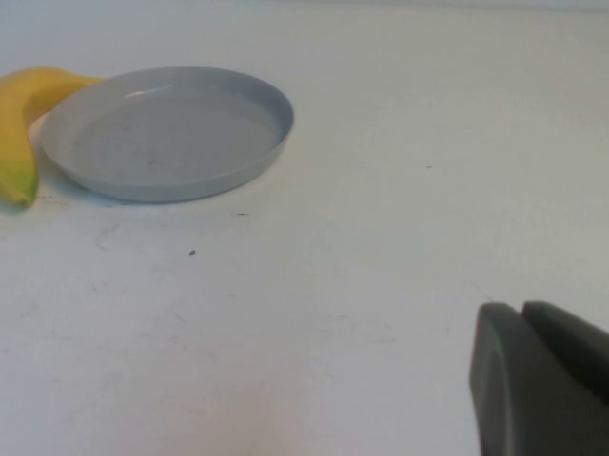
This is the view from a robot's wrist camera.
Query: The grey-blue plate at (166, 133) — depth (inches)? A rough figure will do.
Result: 18
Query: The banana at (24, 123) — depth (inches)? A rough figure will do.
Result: 16
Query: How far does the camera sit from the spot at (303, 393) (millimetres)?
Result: 270
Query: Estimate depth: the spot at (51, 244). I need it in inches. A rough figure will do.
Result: 14
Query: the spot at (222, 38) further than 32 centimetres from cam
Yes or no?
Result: yes
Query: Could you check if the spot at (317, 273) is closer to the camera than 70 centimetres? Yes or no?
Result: yes
